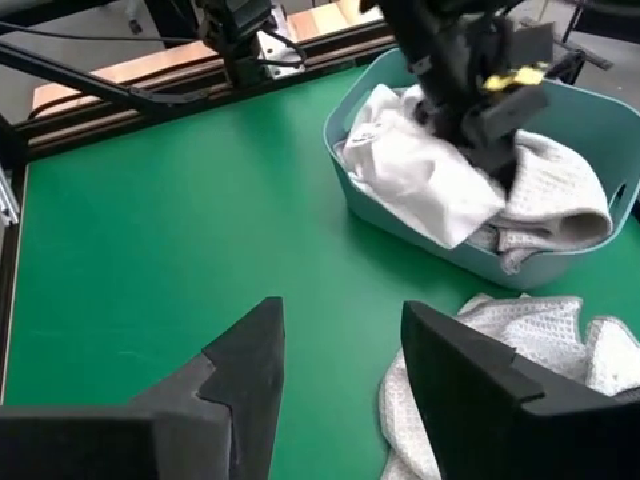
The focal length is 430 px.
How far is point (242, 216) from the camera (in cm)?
54.8
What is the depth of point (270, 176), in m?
0.576
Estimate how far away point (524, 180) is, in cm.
37.5
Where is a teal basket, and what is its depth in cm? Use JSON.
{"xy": [592, 122], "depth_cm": 43.2}
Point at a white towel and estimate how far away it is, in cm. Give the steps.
Location: (408, 168)
Edge pixels: (350, 134), (604, 236)
Size in pixels = √((604 - 350)² + (236 - 134)²) = 274 px
Real size ≈ 24.0 cm
Depth = focal length × real size / size in pixels = 430 × 24.0 / 274 = 37.7 cm
